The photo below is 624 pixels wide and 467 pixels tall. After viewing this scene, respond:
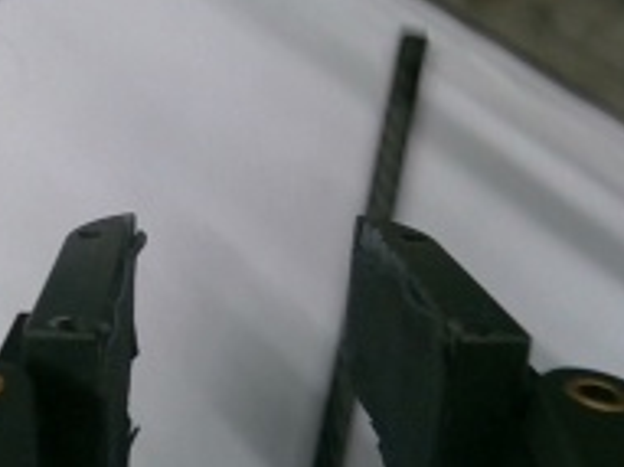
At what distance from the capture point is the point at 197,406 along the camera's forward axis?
13.2 centimetres

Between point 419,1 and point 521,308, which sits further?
point 419,1

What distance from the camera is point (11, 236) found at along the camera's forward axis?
0.141 metres

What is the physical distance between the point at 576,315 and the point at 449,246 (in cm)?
2.6

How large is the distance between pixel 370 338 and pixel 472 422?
2.2cm

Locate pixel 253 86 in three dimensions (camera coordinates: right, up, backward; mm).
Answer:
(-13, 33, -158)

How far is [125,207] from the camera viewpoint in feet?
0.476

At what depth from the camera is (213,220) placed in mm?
146

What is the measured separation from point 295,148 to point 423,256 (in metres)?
0.070

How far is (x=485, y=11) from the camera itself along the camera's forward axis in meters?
0.160

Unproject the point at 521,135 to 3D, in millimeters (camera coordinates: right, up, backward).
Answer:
(42, 20, -158)

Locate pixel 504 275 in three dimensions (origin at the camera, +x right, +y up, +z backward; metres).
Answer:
(0.036, -0.008, -0.146)

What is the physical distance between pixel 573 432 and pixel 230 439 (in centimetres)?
7.6

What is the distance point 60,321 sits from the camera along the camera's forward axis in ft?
0.225

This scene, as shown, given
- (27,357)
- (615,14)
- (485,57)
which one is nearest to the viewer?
(27,357)

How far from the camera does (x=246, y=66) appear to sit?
16.0 cm

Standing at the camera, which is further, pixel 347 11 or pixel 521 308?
pixel 347 11

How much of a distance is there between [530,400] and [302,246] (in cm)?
7.6

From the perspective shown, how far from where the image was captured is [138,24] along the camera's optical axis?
0.162m

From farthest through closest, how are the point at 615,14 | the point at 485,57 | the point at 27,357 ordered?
the point at 485,57
the point at 615,14
the point at 27,357

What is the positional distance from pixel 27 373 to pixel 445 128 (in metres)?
0.113

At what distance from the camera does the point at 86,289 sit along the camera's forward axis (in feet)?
0.245

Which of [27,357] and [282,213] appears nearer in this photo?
[27,357]
